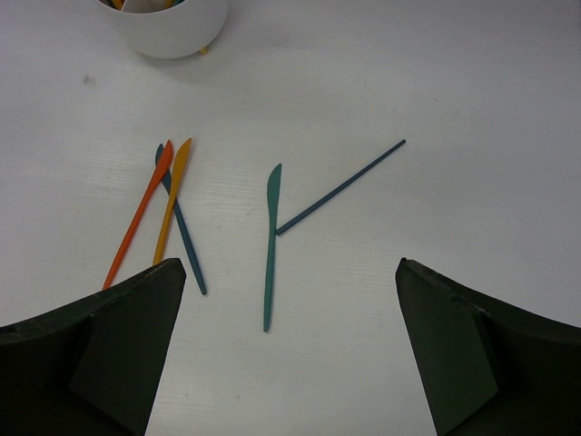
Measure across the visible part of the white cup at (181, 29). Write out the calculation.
Real size ≈ 11.7 cm
Edge pixels: (115, 29), (220, 29)
Apparent size = 220 - 115 = 105 px
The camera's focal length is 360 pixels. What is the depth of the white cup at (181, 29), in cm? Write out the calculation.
Depth = focal length · real size / apparent size = 360 · 11.7 / 105 = 40.1 cm
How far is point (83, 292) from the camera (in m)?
0.396
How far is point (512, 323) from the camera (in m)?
0.077
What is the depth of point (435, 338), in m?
0.108
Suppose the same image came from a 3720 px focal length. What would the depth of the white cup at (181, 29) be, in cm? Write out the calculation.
Depth = focal length · real size / apparent size = 3720 · 11.7 / 105 = 414.5 cm
